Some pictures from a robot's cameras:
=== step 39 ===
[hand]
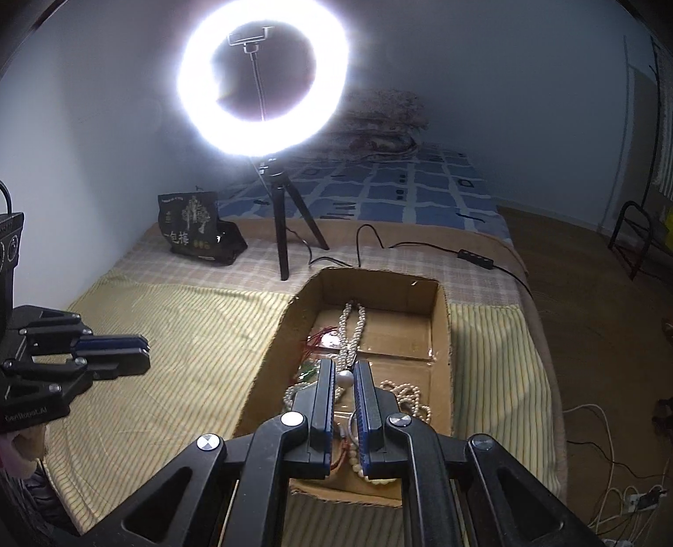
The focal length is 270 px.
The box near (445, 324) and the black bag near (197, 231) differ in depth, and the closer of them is the box.
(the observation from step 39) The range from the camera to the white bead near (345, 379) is 280 millimeters.
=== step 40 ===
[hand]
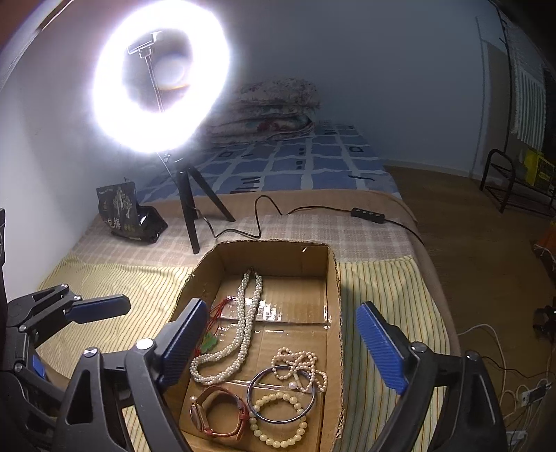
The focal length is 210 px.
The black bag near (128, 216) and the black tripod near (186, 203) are 182 millimeters apart.
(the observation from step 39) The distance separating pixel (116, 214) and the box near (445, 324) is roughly 842 millimeters.
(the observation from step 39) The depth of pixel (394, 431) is 73 millimeters.
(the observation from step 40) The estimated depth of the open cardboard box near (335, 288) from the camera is 225 millimeters.
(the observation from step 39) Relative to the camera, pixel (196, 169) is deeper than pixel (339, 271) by 508 millimeters.
